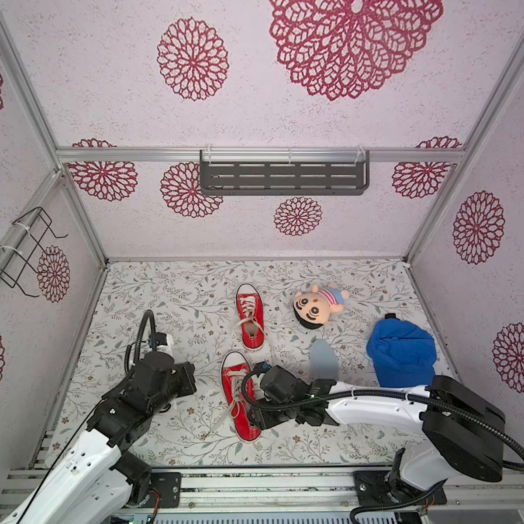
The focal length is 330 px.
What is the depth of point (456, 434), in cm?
43.2
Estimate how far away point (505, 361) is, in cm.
84.0
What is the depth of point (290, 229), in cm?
119.4
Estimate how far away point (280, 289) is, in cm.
115.1
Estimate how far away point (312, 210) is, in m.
1.128
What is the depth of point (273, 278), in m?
1.181
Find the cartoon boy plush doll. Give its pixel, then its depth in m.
(313, 308), 0.987 m
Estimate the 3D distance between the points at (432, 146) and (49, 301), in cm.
120.8
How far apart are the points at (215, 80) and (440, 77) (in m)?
0.563
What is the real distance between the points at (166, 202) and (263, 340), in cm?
55.6
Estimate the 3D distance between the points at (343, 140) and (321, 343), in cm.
60.5
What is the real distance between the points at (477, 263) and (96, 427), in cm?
105.5
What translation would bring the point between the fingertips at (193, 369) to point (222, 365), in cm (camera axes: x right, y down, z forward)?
6.3, 1.9, 12.9
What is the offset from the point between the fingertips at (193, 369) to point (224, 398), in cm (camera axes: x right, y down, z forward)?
7.1, 10.0, 8.5
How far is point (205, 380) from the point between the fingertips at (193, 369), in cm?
15.2
